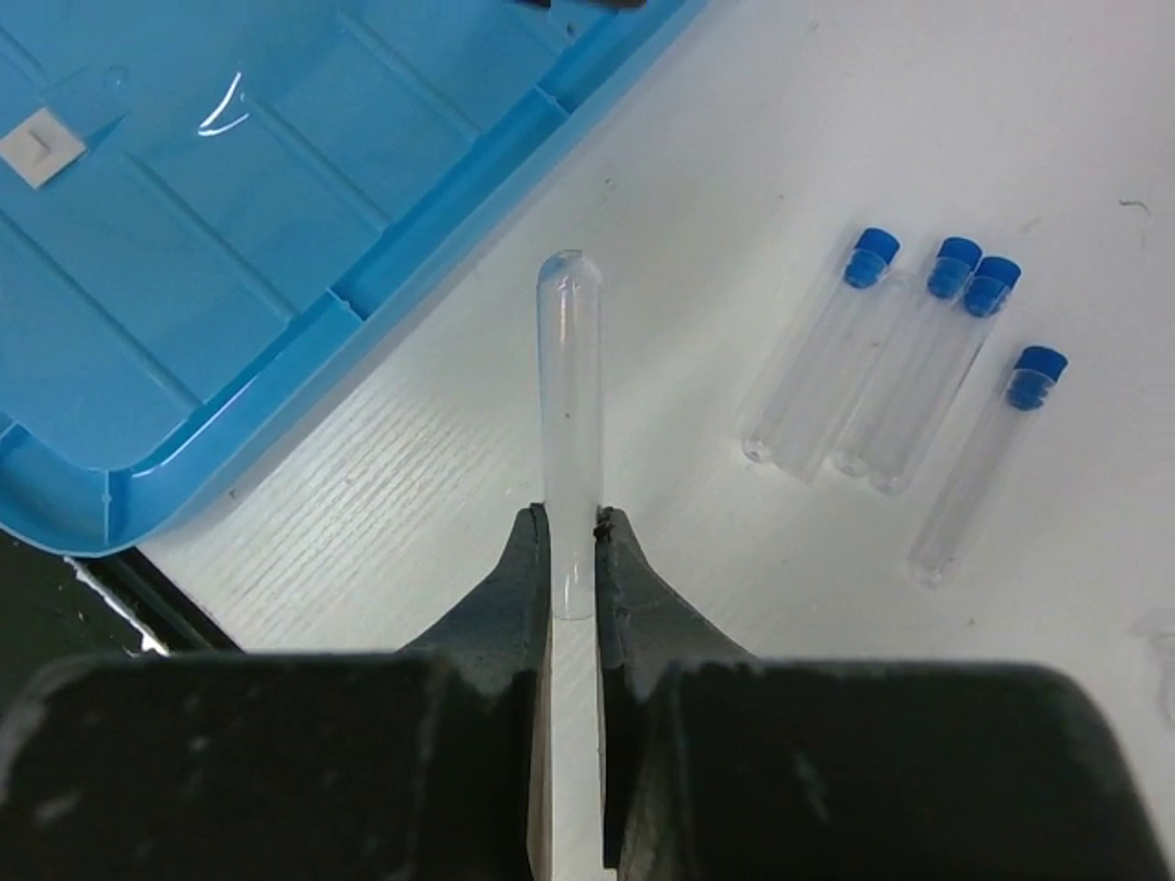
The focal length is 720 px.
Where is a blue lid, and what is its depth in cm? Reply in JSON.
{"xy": [997, 274], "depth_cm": 22.5}
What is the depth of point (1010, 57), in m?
0.24
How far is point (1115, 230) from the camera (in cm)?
23.8
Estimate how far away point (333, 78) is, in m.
0.23
